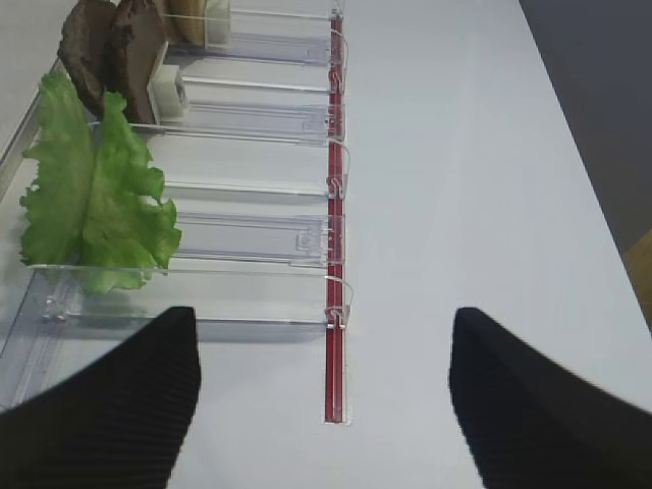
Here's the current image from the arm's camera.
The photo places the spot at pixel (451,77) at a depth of 47 cm.
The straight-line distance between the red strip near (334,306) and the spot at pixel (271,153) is 14 cm.
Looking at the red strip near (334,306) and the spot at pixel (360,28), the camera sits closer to the red strip near (334,306).
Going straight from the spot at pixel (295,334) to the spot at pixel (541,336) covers 15 cm.
